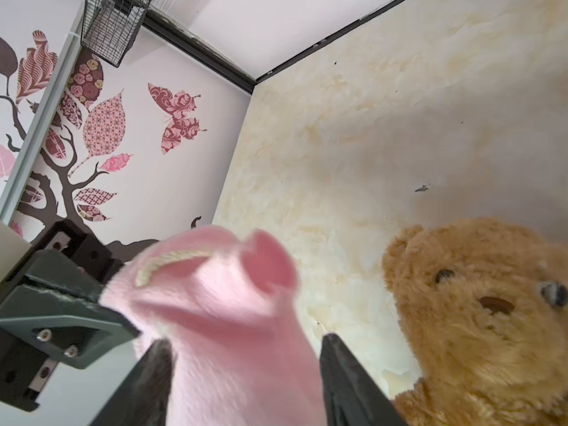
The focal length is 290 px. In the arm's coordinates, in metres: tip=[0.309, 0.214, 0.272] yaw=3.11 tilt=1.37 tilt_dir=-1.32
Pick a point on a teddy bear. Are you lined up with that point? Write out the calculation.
Teddy bear: at (509, 303)
Going straight down, the gripper lands at: (489, 409)
Gap right in the image ≈ 0.042 m
Gap up in the image ≈ 0.040 m
Image right, in the arm's axes = (cos(yaw), sin(yaw)) = (cos(3.11), sin(3.11)) = (-1.000, 0.032)
Image up, in the arm's axes = (-sin(yaw), cos(yaw)) = (-0.032, -1.000)
Move = gap right * image right + gap up * image up = 0.042 * (-1.000, 0.032) + 0.040 * (-0.032, -1.000) = (-0.043, -0.039) m
Goal = tip + move = (0.309, 0.214) + (-0.043, -0.039) = (0.266, 0.175) m
Distance to move = sqrt((-0.043)^2 + (-0.039)^2) = 0.058 m
Lined up (within 0.02 m)? 0.058 >= 0.02, so no
